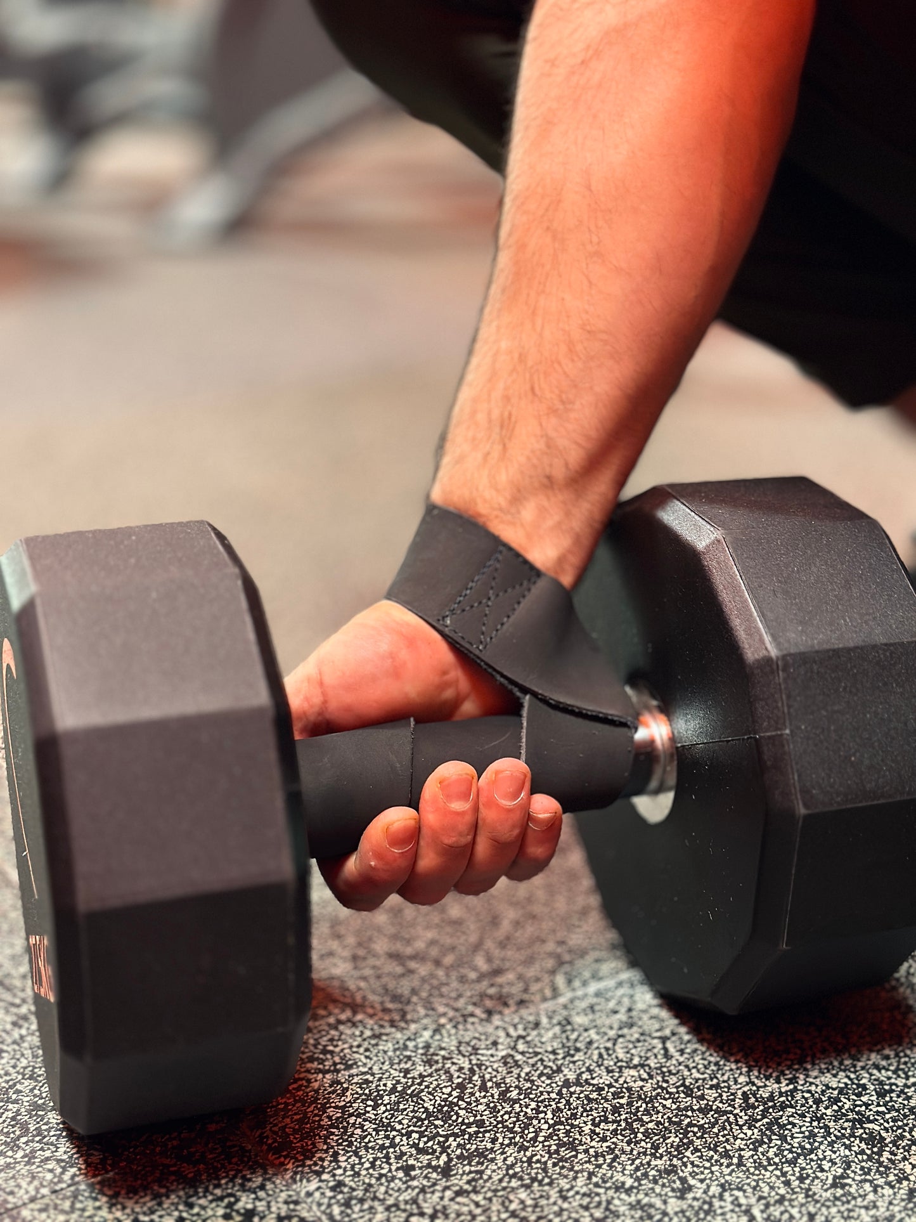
farther one between point (67, 853) and point (669, 971): Point (669, 971)
the black leather lifting strap z distance from camera: 60.6 centimetres
viewer distance to point (830, 595): 56.4 centimetres
Distance (the black leather lifting strap seen at (522, 647), point (67, 853)): 18.4 centimetres
point (677, 915) z distance from camera: 60.4 centimetres
3D dist point (677, 915) to point (669, 971): 2.1 centimetres
